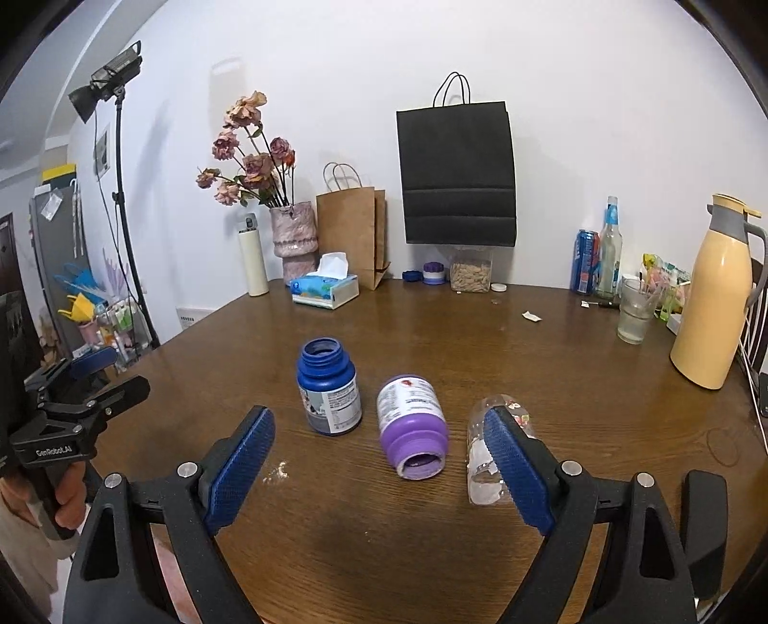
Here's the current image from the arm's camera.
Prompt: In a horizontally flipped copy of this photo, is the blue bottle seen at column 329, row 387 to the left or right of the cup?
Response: right

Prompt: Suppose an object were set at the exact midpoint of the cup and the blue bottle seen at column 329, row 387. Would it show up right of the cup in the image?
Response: no

